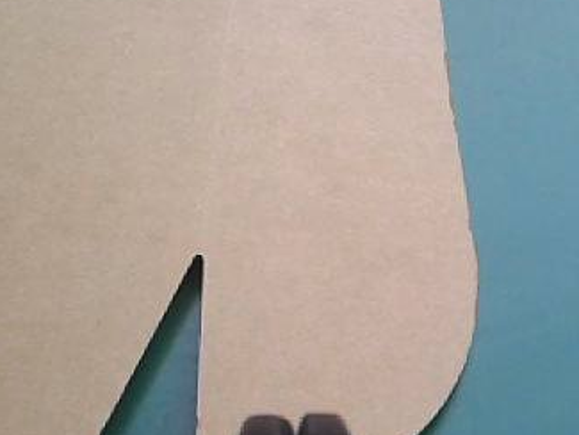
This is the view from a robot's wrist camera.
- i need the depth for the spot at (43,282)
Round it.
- About 30cm.
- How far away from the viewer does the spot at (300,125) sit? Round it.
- 36cm or so.
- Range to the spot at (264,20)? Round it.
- About 41cm.
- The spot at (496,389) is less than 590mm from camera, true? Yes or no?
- Yes.
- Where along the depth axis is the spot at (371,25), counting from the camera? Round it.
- Depth: 41cm.
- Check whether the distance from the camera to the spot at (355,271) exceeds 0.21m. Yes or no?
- Yes.
